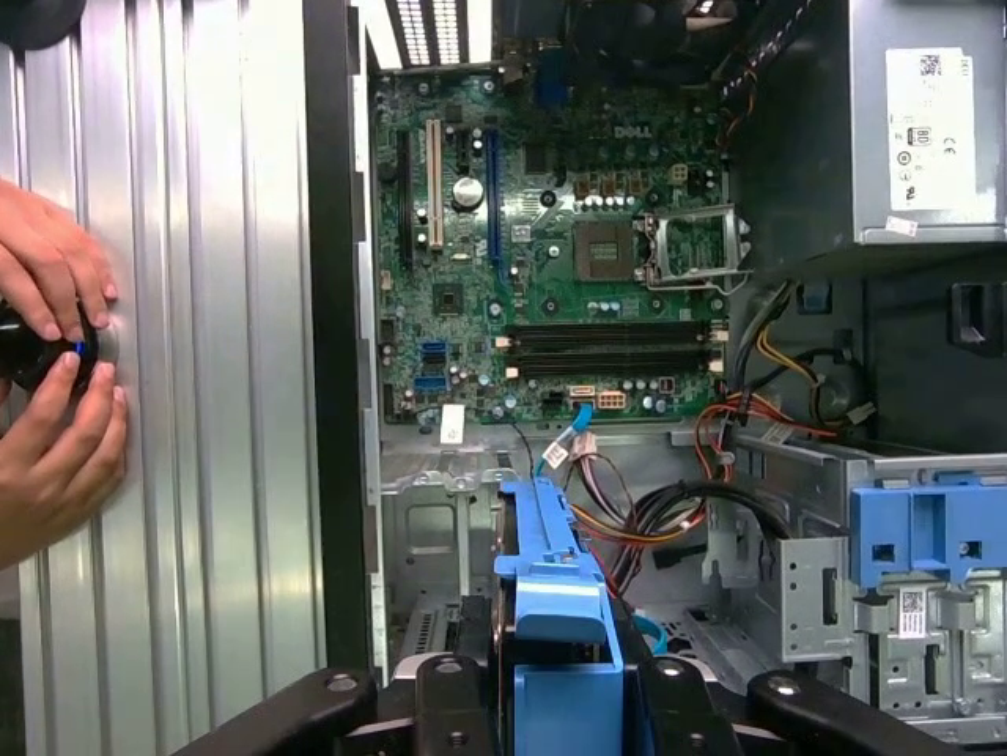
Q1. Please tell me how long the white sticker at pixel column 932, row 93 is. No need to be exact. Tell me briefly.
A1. Roughly 8 cm.

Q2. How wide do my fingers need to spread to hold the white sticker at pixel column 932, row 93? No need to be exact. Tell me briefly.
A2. Best guess: 4 cm.

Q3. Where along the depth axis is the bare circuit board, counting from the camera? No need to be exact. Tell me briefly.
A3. Close to 43 cm.

